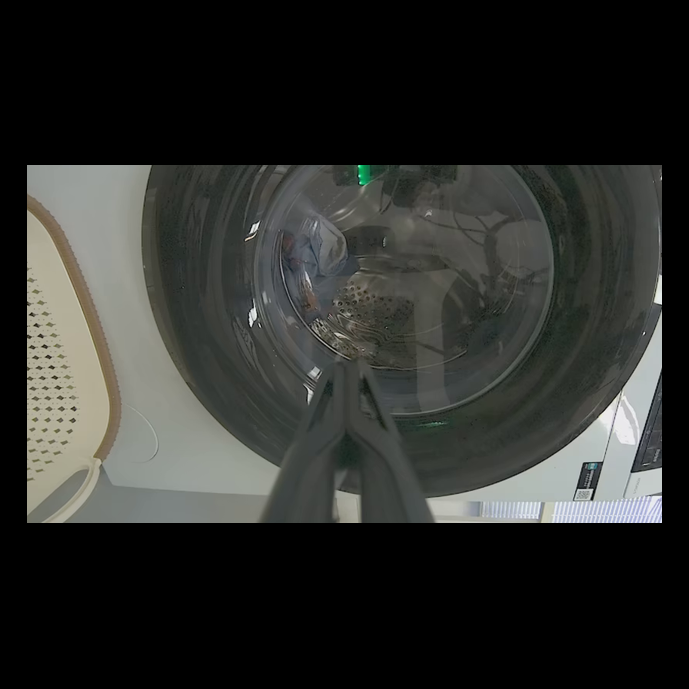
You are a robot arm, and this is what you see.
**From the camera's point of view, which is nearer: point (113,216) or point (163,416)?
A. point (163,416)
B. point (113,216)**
B

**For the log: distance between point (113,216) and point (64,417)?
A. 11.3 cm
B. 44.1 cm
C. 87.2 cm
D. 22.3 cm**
D

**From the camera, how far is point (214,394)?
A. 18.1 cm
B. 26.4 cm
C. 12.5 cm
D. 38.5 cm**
D

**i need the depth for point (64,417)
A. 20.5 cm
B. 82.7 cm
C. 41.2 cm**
C

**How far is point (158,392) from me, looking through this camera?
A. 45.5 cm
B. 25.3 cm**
A

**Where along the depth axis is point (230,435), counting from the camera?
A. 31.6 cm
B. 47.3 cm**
B

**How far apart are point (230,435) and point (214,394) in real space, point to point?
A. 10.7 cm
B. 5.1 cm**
A

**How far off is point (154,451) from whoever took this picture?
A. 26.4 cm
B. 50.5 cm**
B

